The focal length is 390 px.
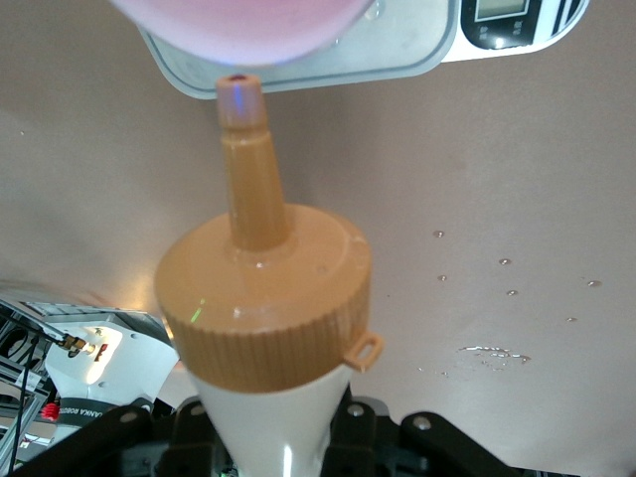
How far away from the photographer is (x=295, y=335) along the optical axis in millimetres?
71

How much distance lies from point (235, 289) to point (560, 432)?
0.863 m

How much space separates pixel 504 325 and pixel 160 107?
40.3 cm

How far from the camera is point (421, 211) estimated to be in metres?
0.306

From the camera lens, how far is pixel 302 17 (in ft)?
0.295

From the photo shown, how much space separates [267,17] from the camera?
0.091 m

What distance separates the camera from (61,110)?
278 millimetres

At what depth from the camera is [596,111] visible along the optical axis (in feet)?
0.722

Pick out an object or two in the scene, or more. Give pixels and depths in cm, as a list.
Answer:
- sauce (263, 299): 7.3 cm
- pink cup (239, 24): 9.3 cm

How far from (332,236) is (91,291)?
0.544 meters

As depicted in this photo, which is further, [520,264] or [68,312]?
[68,312]

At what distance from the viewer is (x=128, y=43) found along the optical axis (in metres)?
0.229

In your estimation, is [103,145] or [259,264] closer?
[259,264]

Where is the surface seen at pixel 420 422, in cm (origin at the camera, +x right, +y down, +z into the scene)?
(2.8, 5.1, 10.8)

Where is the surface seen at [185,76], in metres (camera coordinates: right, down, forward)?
(-0.071, -0.086, 0.199)

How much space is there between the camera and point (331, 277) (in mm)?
78

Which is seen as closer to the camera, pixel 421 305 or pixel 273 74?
pixel 273 74
